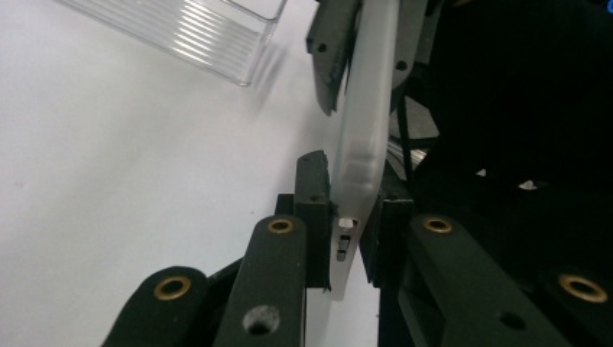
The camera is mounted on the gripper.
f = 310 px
Input: Distance from camera to the spot at pixel (138, 64): does it exceed 600 mm?
Output: No.
Input: Distance from camera to the phone at (360, 138): does it exceed 200 mm?
Output: No.
Input: Distance from camera to the spot at pixel (376, 151): does it exceed 100 mm?
Output: No.
Input: Distance from camera to the spot at pixel (210, 101): does it exceed 600 mm?
Output: No.
Input: Distance from camera to the spot at pixel (286, 223): does it exceed 100 mm?
Output: No.
Input: Distance from camera to the spot at pixel (294, 136): does it exceed 100 mm?
Output: Yes.
